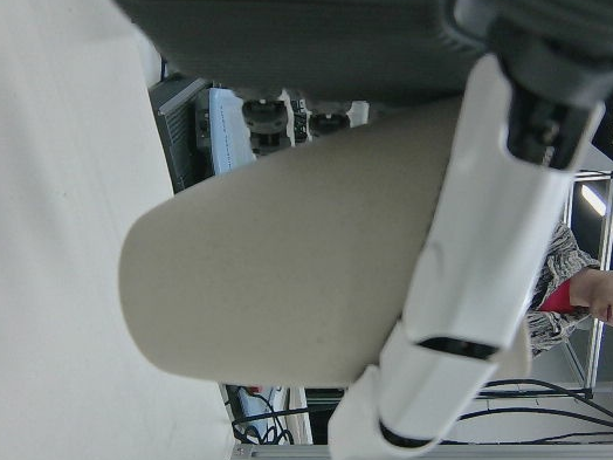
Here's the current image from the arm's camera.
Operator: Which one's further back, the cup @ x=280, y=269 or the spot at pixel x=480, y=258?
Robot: The cup @ x=280, y=269.
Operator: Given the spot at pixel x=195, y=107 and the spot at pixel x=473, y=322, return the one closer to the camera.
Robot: The spot at pixel x=473, y=322.
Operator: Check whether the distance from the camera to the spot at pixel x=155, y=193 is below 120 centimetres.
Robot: Yes.
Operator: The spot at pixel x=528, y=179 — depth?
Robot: 7.3 centimetres.
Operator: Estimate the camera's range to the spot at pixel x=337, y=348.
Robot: 11.1 centimetres.
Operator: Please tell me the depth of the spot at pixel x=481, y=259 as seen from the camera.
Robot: 8.0 centimetres.
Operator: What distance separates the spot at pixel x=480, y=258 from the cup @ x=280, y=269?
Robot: 4.6 centimetres.
